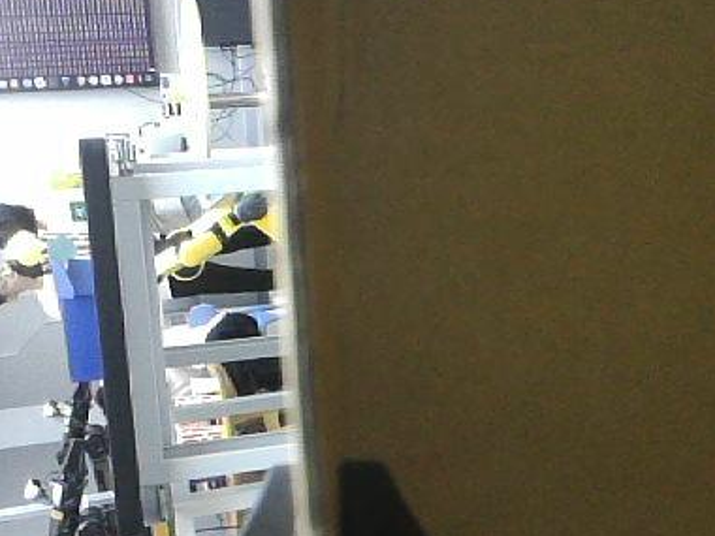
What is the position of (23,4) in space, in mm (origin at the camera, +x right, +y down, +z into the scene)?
(-1550, -1223, 4316)

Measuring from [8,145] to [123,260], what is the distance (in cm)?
334.4

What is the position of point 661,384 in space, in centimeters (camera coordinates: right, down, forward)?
(4.9, 1.9, 15.2)

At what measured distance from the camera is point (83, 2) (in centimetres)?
438.3

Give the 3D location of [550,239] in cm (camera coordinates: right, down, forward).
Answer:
(2.9, -0.4, 14.3)

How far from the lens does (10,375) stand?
4634mm

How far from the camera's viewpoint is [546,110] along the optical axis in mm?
139

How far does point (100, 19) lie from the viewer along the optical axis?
4.416 meters

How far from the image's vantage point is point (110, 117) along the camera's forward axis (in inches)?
178.54

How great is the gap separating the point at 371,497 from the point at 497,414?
0.157 ft

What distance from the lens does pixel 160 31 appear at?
4.466 meters

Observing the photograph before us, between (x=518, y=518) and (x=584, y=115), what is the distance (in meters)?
0.065

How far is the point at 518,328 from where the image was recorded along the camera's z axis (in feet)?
0.474

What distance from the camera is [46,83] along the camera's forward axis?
4.396 meters

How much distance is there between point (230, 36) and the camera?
149.68 inches

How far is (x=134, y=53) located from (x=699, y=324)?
459.6 centimetres
